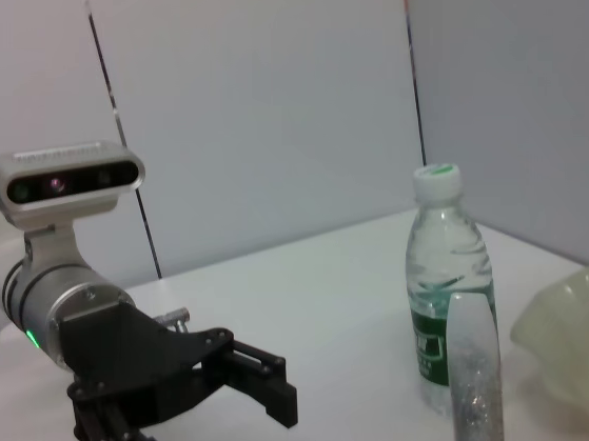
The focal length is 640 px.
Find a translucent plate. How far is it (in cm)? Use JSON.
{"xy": [585, 326], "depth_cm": 49.8}
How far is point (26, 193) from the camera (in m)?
0.331
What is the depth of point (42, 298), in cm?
36.1
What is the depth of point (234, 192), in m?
0.859
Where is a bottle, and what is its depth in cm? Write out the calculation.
Pixel: (447, 256)
Edges: (408, 293), (492, 285)
Size in pixels = sqrt((492 - 408)**2 + (293 - 285)**2) = 84 px
True size ~ 5.6 cm
Distance = focal length * true size / size in pixels = 640 * 5.6 / 84 = 42.7 cm
